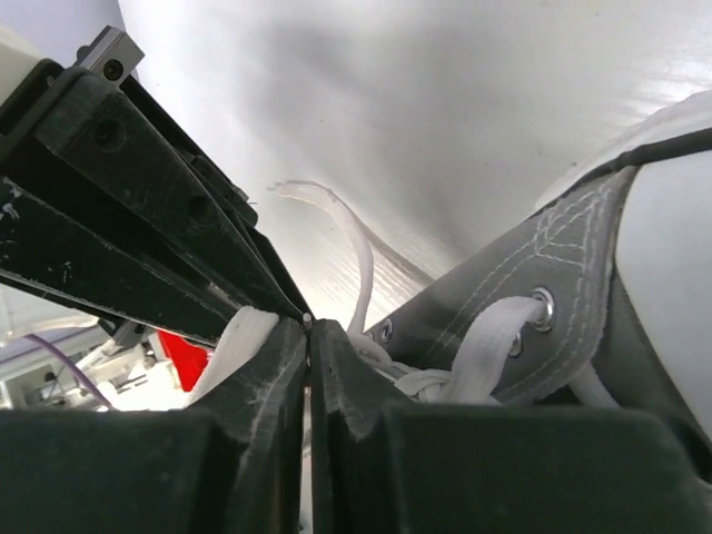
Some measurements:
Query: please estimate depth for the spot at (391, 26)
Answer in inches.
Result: 7.0 in
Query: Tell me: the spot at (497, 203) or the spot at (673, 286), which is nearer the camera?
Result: the spot at (673, 286)
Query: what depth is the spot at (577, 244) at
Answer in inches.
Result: 3.7 in
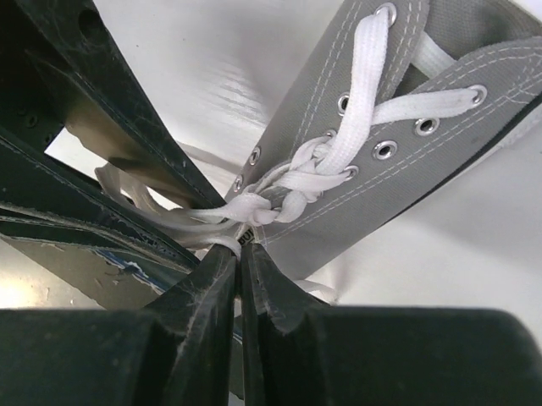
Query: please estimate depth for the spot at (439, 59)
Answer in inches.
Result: 5.1 in
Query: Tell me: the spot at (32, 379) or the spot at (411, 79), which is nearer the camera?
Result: the spot at (32, 379)
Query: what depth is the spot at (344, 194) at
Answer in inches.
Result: 6.0 in
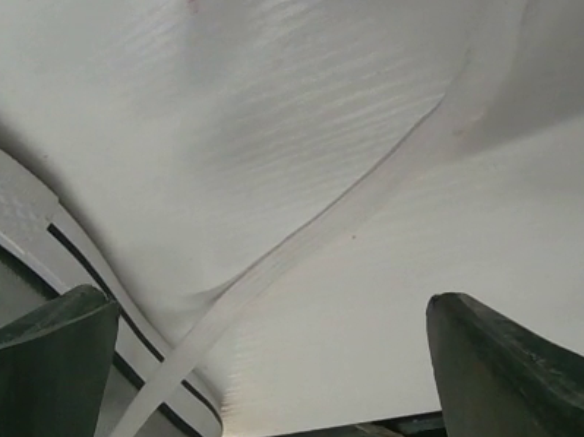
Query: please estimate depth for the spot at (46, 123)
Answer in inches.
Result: 7.2 in
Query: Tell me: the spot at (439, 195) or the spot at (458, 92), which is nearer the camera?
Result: the spot at (458, 92)
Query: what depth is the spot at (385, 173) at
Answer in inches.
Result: 7.1 in
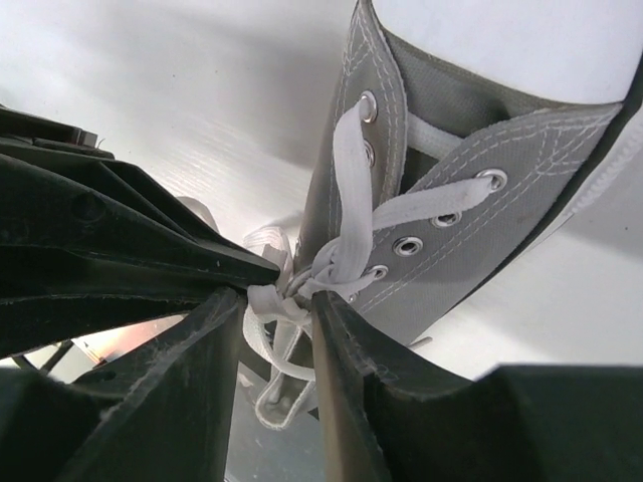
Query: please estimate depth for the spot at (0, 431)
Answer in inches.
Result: 1.1 in
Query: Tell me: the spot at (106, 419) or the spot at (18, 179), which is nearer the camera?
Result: the spot at (106, 419)
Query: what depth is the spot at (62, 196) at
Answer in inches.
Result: 4.1 in
